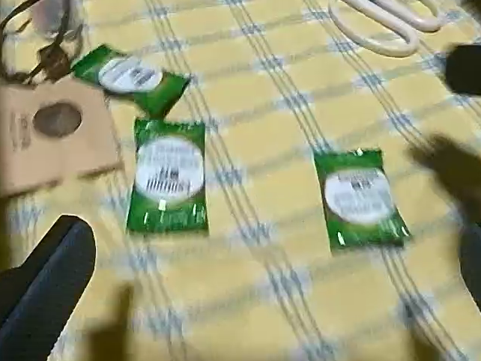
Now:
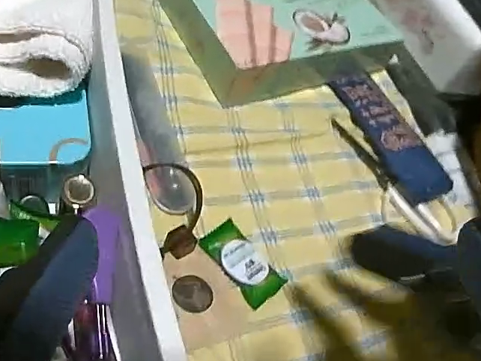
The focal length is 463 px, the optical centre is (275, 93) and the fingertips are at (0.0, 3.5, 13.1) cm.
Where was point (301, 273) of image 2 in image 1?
[211, 76]
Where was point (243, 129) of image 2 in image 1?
out of view
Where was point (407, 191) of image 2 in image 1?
out of view
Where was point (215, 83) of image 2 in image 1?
out of view
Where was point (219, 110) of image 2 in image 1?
out of view
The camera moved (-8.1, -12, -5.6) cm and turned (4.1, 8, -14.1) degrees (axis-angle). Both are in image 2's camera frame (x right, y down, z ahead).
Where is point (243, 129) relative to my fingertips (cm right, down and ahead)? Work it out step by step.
In image 1: out of view, so can't triangulate
Depth: about 34.3 cm
Right of the camera = (x - centre x) * depth / focal length = (243 - 275) * 34.3 / 463 = -2.4 cm
Down from the camera = (y - centre y) * depth / focal length = (129 - 93) * 34.3 / 463 = 2.7 cm
From the fingertips = (right, down, depth) - fingertips = (-2.4, 2.7, 34.3) - (0.0, 3.5, 13.1) = (-2.4, -0.8, 21.2) cm
Would closing now pinch that exact spot? no
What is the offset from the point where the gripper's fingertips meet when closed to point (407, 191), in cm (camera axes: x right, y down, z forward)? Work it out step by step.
In image 1: out of view, so can't triangulate
Depth: about 35.5 cm
Right of the camera: about 10.5 cm
Down from the camera: about 7.8 cm
From the fingertips = (right, down, depth) - fingertips = (10.5, 7.8, 35.5) - (0.0, 3.5, 13.1) = (10.5, 4.3, 22.4) cm
Would closing now pinch that exact spot? no
